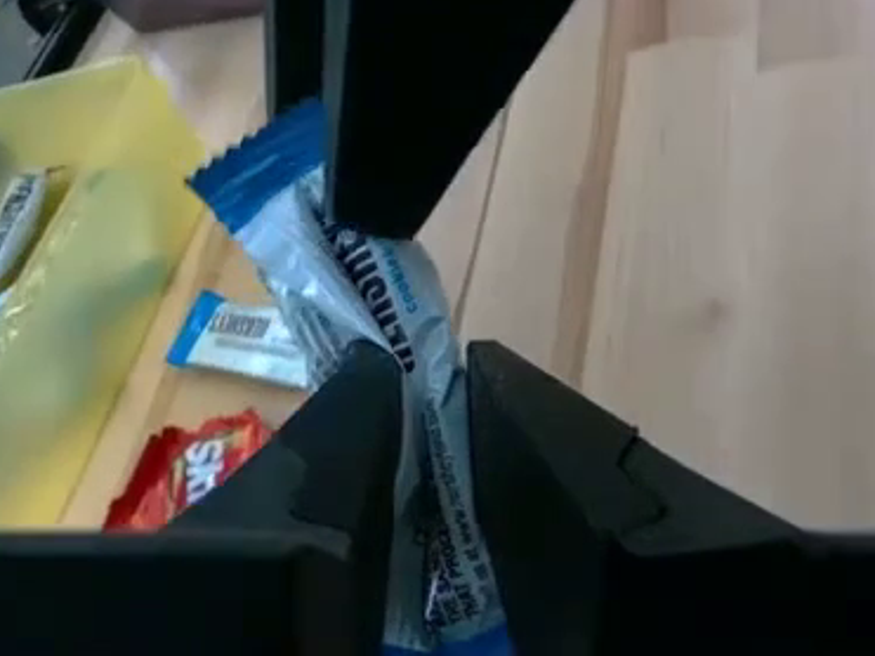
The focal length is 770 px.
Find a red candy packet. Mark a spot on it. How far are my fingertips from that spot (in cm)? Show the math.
Where the fingertips would meet: at (433, 371), depth ≈ 11.0 cm
Red candy packet: at (192, 458), depth ≈ 26.7 cm
Forward = object depth - fingertip depth = 26.7 - 11.0 = 15.7 cm
Right of the fingertips ≈ -7.0 cm
Down from the fingertips ≈ 5.8 cm
Total distance = √(forward² + right² + down²) = √(15.7² + (-7.0)² + 5.8²) = 18.1 cm
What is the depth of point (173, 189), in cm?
34.7
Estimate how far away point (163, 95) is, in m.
0.34
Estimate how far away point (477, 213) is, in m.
0.28
